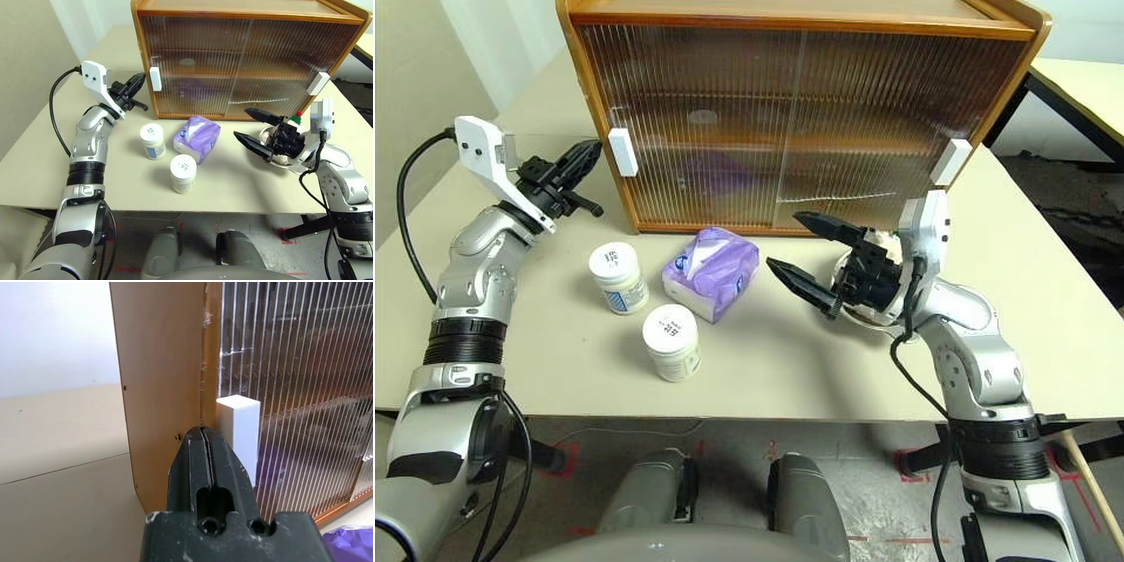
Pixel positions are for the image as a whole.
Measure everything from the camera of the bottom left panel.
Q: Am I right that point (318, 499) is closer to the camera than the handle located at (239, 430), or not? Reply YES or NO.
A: NO.
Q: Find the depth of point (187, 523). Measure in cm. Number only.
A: 6.1
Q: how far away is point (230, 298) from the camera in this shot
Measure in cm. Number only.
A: 10.3
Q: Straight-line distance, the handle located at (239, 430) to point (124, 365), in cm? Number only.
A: 14.6
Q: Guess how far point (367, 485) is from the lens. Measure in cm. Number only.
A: 27.1
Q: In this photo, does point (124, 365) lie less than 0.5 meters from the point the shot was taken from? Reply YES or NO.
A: YES.
